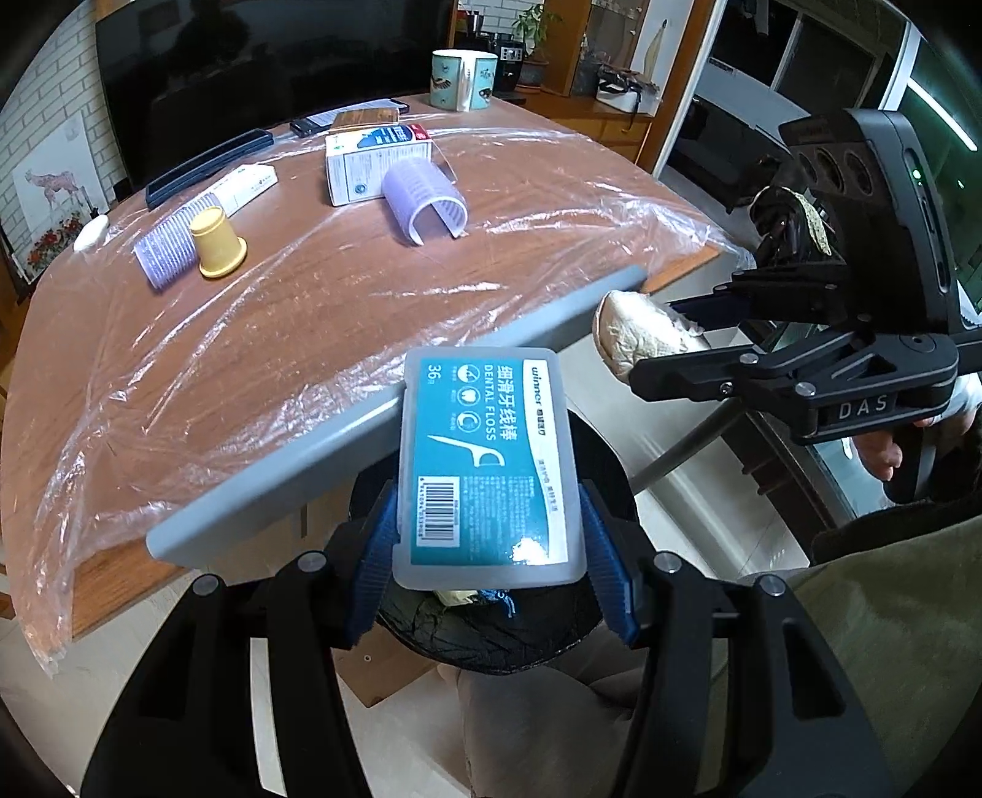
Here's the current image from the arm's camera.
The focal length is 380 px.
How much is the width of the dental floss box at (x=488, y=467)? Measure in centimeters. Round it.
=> Probably around 5 cm.
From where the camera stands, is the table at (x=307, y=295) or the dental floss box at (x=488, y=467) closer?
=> I'd say the dental floss box.
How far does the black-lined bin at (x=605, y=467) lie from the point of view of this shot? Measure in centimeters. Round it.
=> It's 32 cm away.
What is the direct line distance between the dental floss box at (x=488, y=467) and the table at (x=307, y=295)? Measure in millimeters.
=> Straight line: 156 mm.
